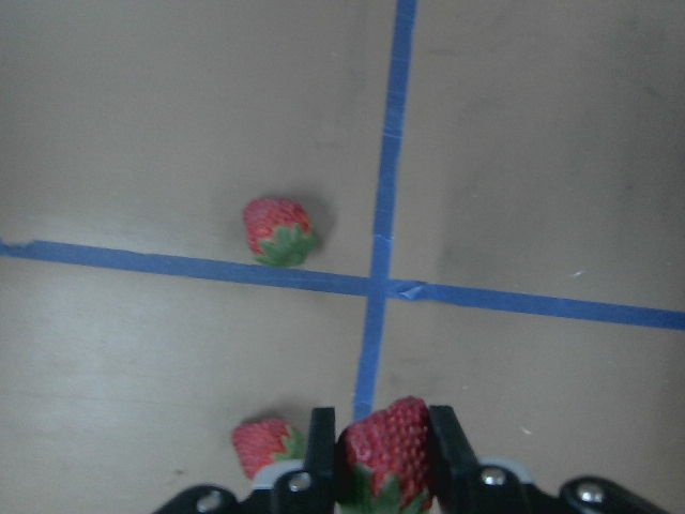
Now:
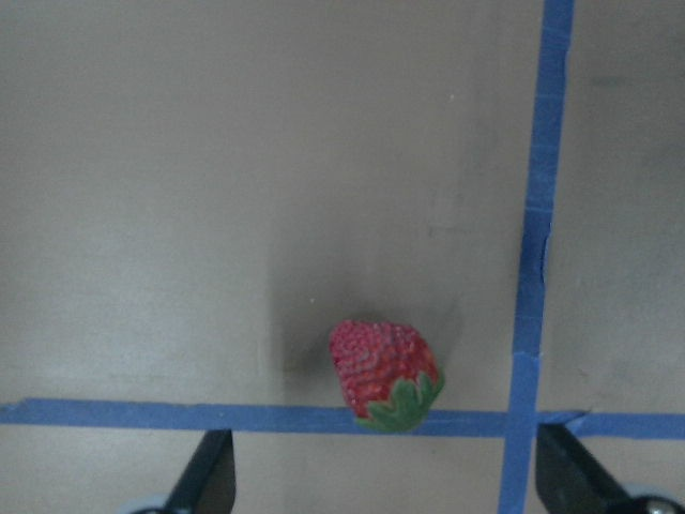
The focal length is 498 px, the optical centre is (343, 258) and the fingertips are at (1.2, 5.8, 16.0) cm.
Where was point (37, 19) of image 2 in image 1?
out of view
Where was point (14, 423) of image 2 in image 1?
[24, 258]
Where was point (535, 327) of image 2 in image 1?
[388, 217]
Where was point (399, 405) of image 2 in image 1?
[279, 241]
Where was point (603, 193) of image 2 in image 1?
[435, 127]
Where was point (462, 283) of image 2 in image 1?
[339, 184]
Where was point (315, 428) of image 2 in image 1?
[234, 278]
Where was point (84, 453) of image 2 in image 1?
[72, 283]
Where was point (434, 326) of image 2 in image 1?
[318, 213]
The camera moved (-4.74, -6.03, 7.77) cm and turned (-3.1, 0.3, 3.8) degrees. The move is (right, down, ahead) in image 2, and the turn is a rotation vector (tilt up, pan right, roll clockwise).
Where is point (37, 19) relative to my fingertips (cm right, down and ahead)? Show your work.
Same point in image 1: out of view, so can't triangulate
Estimated depth ≈ 15.3 cm
Right of the camera = (x - centre x) × depth / focal length = (37 - 343) × 15.3 / 498 = -9.4 cm
Down from the camera = (y - centre y) × depth / focal length = (19 - 258) × 15.3 / 498 = -7.3 cm
Offset = (right, down, depth) - fingertips = (-9.4, -7.3, 15.3) - (1.2, 5.8, 16.0) = (-10.6, -13.1, -0.7) cm
Between the fingers? no
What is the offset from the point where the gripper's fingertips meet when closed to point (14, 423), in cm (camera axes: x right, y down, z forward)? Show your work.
Same point in image 1: (24, 258)
Lens distortion: small
Corrected for the turn = (24, 258) rotated by (3.1, -0.3, -3.8) degrees = (20, 252)
Shift in y = 252 - 423 = -171 px
Pixels from centre = 252 - 258 = -6 px
Depth = (focal length × move down - pixels from centre × move ahead) / shift = (498 × (-6.03) - (-6) × 7.77) / (-171) = (-3002.94 - (-46.62)) / (-171) = -2956.32 / (-171) = 17.3 cm
Right of the camera = (x - centre x) × depth / focal length = (14 - 343) × 17.3 / 498 = -11.4 cm
Down from the camera = (y - centre y) × depth / focal length = (423 - 258) × 17.3 / 498 = 5.7 cm
Offset = (right, down, depth) - fingertips = (-11.4, 5.7, 17.3) - (1.2, 5.8, 16.0) = (-12.6, -0.1, 1.3) cm
Between the fingers? no
